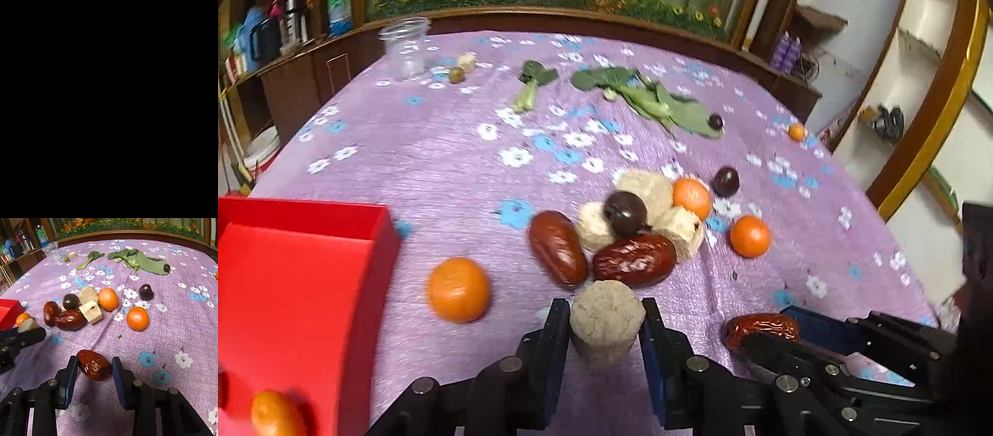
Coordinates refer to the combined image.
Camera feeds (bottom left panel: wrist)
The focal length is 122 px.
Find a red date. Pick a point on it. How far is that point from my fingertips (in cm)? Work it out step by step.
Where the fingertips would meet: pixel (94, 361), depth ≈ 12.9 cm
Red date: pixel (94, 365), depth ≈ 11.1 cm
Forward = object depth − fingertip depth = 11.1 − 12.9 = -1.8 cm
Right of the fingertips ≈ -0.1 cm
Down from the fingertips ≈ -0.1 cm
Straight-line distance = √(forward² + right² + down²) = √((-1.8)² + (-0.1)² + (-0.1)²) = 1.8 cm
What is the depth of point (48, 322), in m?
0.19
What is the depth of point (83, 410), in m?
0.11
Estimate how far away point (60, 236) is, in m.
1.14
